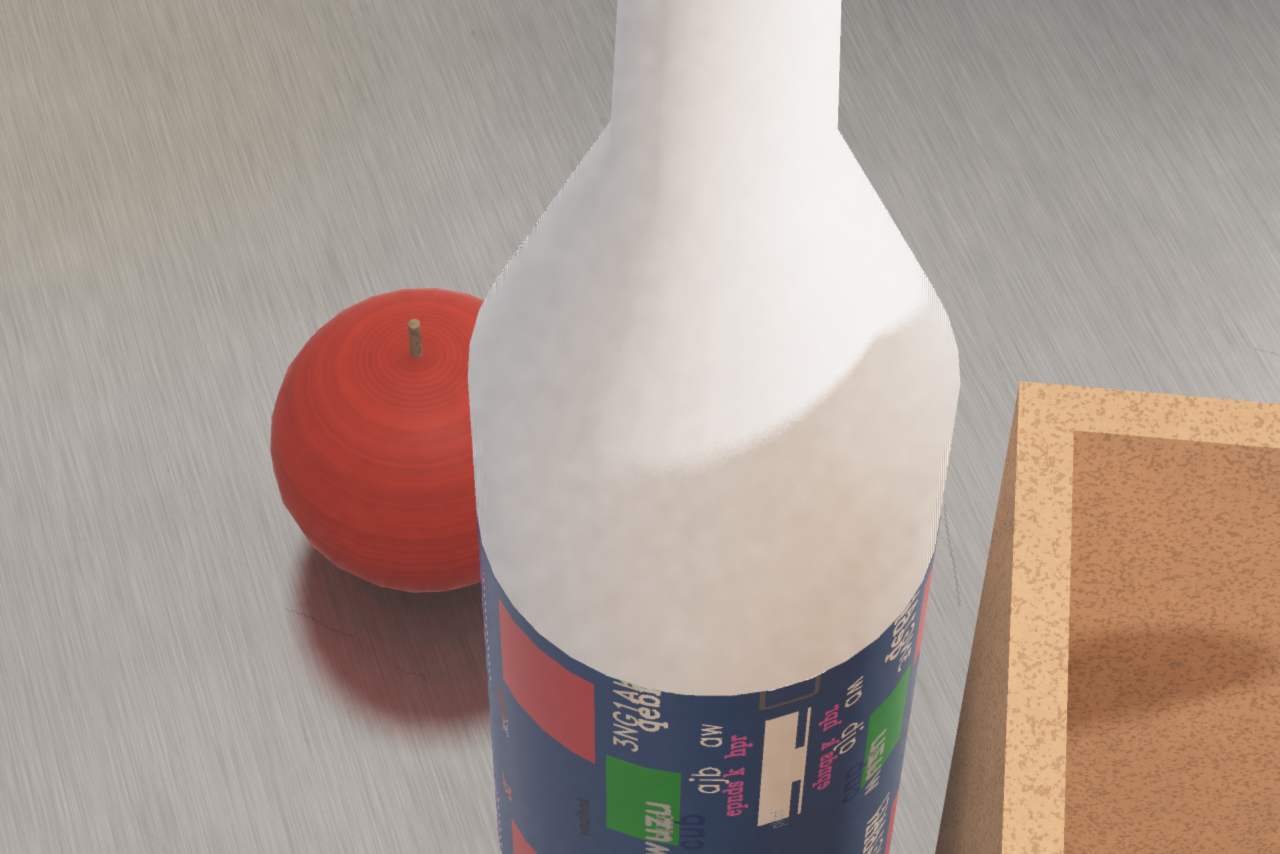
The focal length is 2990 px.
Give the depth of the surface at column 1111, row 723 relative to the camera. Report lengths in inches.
approx. 18.6 inches
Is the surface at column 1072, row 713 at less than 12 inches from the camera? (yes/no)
no
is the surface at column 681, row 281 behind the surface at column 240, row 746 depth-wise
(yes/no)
no
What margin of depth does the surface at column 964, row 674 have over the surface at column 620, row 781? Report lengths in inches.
approx. 5.9 inches
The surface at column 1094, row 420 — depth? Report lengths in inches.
approx. 16.3 inches
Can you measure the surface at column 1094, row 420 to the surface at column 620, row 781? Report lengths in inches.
approx. 4.8 inches
